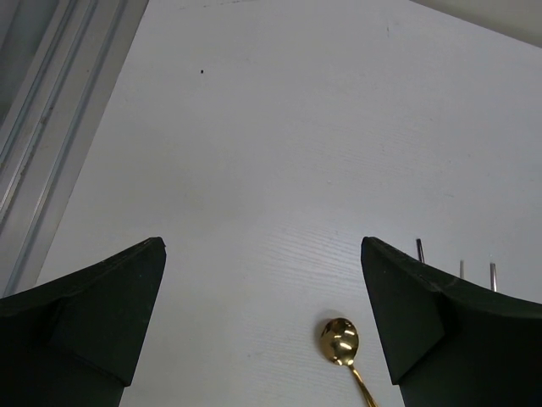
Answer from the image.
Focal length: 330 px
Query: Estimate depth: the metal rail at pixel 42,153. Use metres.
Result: 0.330 m.
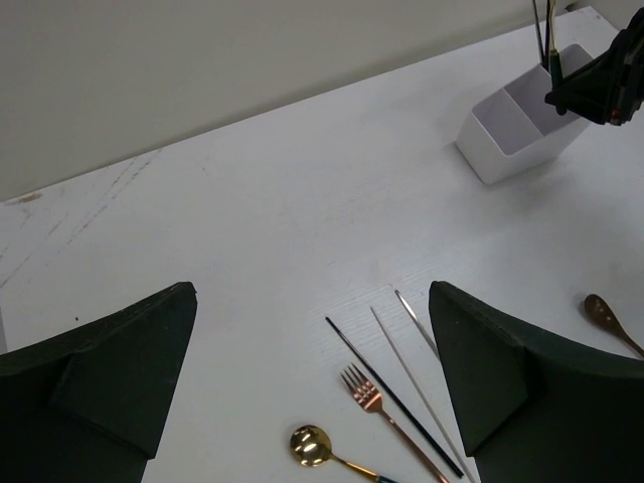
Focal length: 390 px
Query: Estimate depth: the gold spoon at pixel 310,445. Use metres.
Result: 0.408 m.
